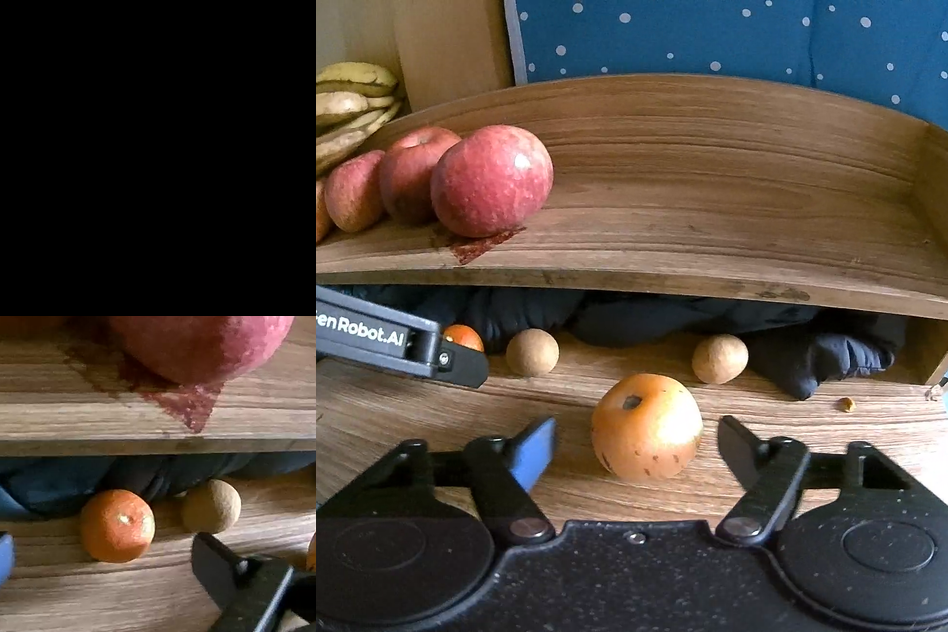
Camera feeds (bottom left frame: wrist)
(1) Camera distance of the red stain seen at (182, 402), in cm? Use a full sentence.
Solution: From the lens, the red stain seen at (182, 402) is about 14.1 cm away.
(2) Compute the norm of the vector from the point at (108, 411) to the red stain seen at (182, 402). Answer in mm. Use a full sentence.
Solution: The point at (108, 411) and the red stain seen at (182, 402) sit about 29 mm from each other.
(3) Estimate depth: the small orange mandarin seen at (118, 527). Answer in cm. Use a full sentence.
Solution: The z-distance from the camera to the small orange mandarin seen at (118, 527) is 15.8 cm.
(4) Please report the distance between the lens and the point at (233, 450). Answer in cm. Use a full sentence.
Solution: Along the camera's viewing axis, the point at (233, 450) is 15.2 cm out.
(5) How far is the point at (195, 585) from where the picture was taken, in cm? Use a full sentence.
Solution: The point at (195, 585) has a depth from the camera of 18.1 cm.
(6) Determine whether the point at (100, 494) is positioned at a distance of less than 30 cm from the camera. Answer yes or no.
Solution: yes
